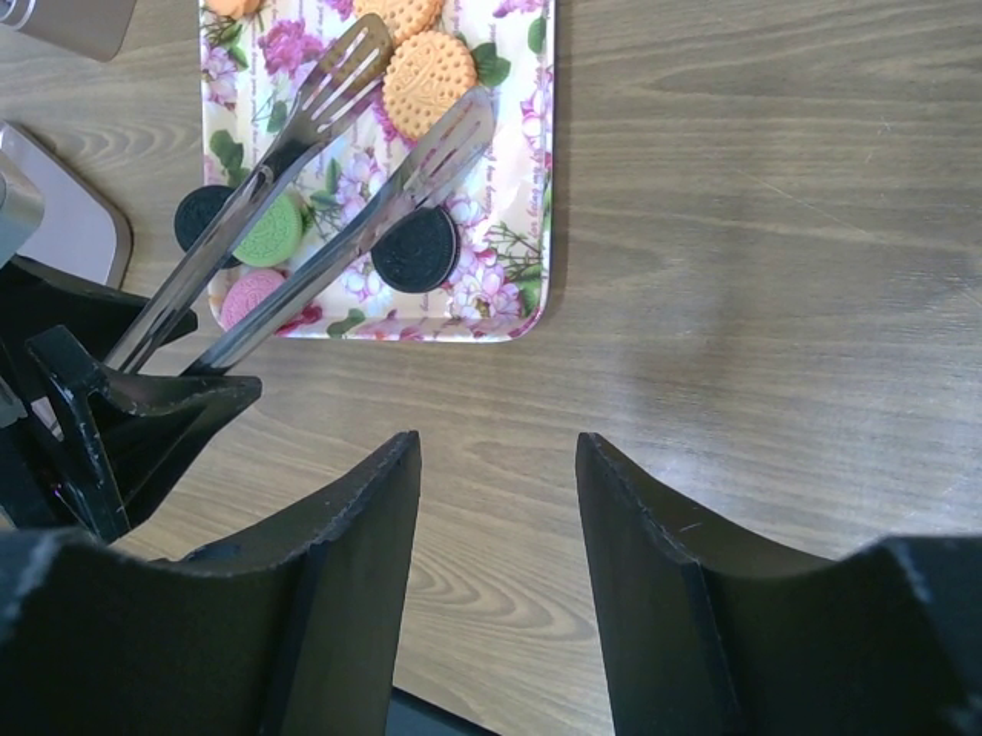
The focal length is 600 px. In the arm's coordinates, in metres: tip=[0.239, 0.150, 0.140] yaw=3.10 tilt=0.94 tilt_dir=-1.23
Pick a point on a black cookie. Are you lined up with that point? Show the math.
Black cookie: pixel (415, 256)
Going straight down, the gripper lands at: (630, 398)
Gap right in the image ≈ -0.098 m
Gap up in the image ≈ 0.066 m
Image right, in the arm's axes = (cos(yaw), sin(yaw)) = (cos(3.10), sin(3.10)) = (-0.999, 0.042)
Image up, in the arm's axes = (-sin(yaw), cos(yaw)) = (-0.042, -0.999)
Move = gap right × image right + gap up × image up = -0.098 × (-0.999, 0.042) + 0.066 × (-0.042, -0.999) = (0.095, -0.070) m
Goal = tip + move = (0.239, 0.150) + (0.095, -0.070) = (0.334, 0.080) m
Length of the move = √(0.095² + (-0.070)²) = 0.118 m
Lined up (within 0.02 m)? 0.118 ≥ 0.02, so no
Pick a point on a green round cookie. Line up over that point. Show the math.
Green round cookie: pixel (270, 241)
Going straight down, the gripper lands at: (630, 398)
Gap right in the image ≈ -0.191 m
Gap up in the image ≈ 0.081 m
Image right, in the arm's axes = (cos(yaw), sin(yaw)) = (cos(3.10), sin(3.10)) = (-0.999, 0.042)
Image up, in the arm's axes = (-sin(yaw), cos(yaw)) = (-0.042, -0.999)
Move = gap right × image right + gap up × image up = -0.191 × (-0.999, 0.042) + 0.081 × (-0.042, -0.999) = (0.187, -0.089) m
Goal = tip + move = (0.239, 0.150) + (0.187, -0.089) = (0.426, 0.061) m
Length of the move = √(0.187² + (-0.089)²) = 0.207 m
Lined up to begin with (within 0.02 m)? 0.207 ≥ 0.02, so no
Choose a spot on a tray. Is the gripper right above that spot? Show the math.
Tray: pixel (257, 57)
Going straight down, the gripper lands at: (630, 398)
Gap right in the image ≈ -0.209 m
Gap up in the image ≈ 0.188 m
Image right, in the arm's axes = (cos(yaw), sin(yaw)) = (cos(3.10), sin(3.10)) = (-0.999, 0.042)
Image up, in the arm's axes = (-sin(yaw), cos(yaw)) = (-0.042, -0.999)
Move = gap right × image right + gap up × image up = -0.209 × (-0.999, 0.042) + 0.188 × (-0.042, -0.999) = (0.201, -0.197) m
Goal = tip + move = (0.239, 0.150) + (0.201, -0.197) = (0.440, -0.047) m
Length of the move = √(0.201² + (-0.197)²) = 0.281 m
Lined up (within 0.02 m)? 0.281 ≥ 0.02, so no
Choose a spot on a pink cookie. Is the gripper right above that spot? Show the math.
Pink cookie: pixel (257, 284)
Going straight down, the gripper lands at: (630, 398)
Gap right in the image ≈ -0.206 m
Gap up in the image ≈ 0.060 m
Image right, in the arm's axes = (cos(yaw), sin(yaw)) = (cos(3.10), sin(3.10)) = (-0.999, 0.042)
Image up, in the arm's axes = (-sin(yaw), cos(yaw)) = (-0.042, -0.999)
Move = gap right × image right + gap up × image up = -0.206 × (-0.999, 0.042) + 0.060 × (-0.042, -0.999) = (0.203, -0.069) m
Goal = tip + move = (0.239, 0.150) + (0.203, -0.069) = (0.442, 0.081) m
Length of the move = √(0.203² + (-0.069)²) = 0.214 m
Lined up (within 0.02 m)? 0.214 ≥ 0.02, so no
